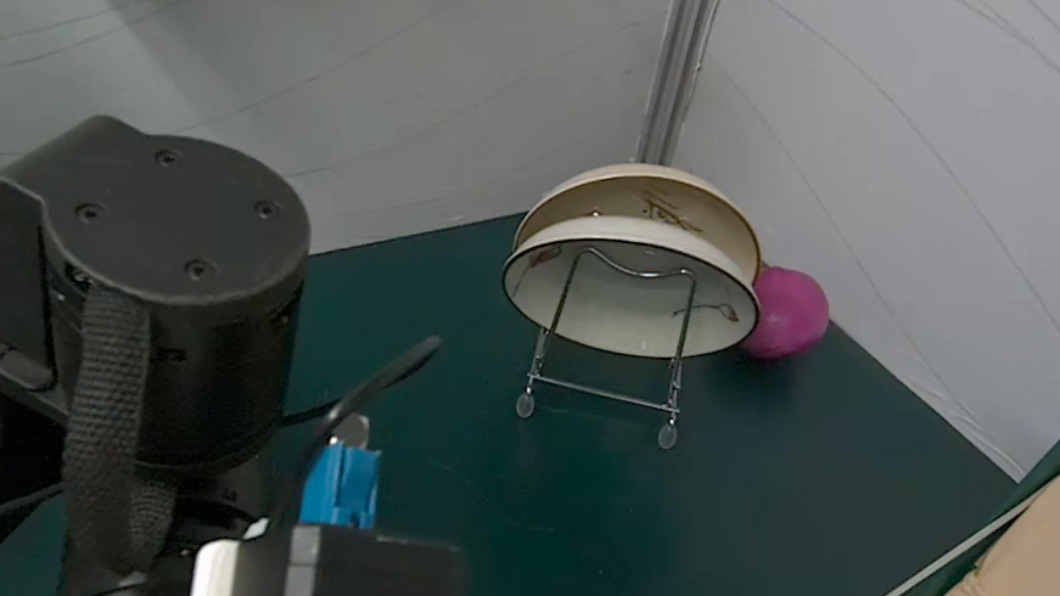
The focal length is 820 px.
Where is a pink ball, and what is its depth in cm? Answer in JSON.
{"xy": [794, 309], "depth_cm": 69.1}
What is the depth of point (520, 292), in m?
0.594
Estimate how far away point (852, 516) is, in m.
0.631
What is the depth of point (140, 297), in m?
0.165
